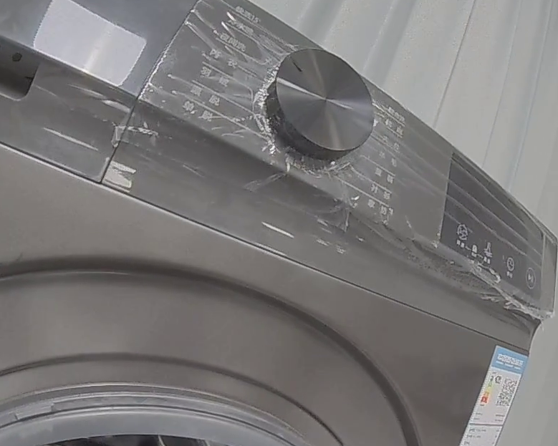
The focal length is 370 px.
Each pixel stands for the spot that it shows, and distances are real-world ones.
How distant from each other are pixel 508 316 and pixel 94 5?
35.3 cm

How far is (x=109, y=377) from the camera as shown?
0.170 m

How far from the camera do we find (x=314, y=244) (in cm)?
19.8

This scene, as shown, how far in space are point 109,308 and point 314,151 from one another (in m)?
0.124

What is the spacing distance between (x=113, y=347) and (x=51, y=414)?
0.146 ft

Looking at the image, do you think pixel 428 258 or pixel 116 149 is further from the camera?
pixel 428 258

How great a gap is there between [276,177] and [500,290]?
0.646ft

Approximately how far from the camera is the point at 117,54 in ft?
0.518

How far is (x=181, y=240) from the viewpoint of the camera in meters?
0.175

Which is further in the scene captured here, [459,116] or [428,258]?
[459,116]

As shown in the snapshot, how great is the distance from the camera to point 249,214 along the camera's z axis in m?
0.185

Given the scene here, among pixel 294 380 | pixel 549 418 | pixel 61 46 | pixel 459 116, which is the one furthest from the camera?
pixel 549 418

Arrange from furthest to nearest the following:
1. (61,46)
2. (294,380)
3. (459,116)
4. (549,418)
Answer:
(549,418) → (459,116) → (294,380) → (61,46)

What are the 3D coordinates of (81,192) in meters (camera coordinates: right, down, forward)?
(-0.087, -0.015, 0.159)

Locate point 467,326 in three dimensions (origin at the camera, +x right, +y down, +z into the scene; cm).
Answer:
(14.1, 7.8, 24.9)

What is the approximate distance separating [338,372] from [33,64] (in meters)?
0.228

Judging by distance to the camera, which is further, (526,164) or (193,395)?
(526,164)

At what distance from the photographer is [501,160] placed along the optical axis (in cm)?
101.8

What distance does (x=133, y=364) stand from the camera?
17.5 centimetres

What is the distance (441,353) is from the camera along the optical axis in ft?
0.789

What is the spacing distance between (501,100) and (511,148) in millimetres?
160

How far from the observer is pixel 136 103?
0.529 ft

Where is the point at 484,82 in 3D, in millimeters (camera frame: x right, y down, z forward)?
(608, -449, 996)
